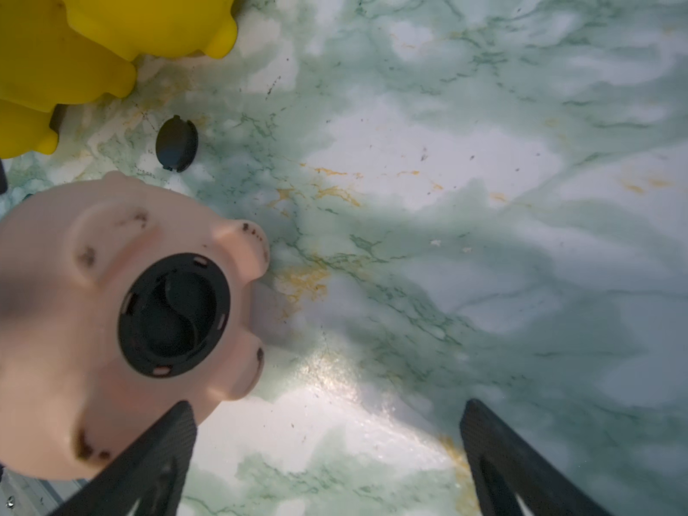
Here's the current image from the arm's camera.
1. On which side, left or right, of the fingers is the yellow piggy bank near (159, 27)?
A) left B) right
A
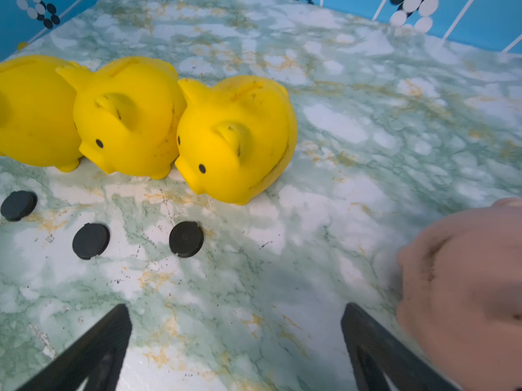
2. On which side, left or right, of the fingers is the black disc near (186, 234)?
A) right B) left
B
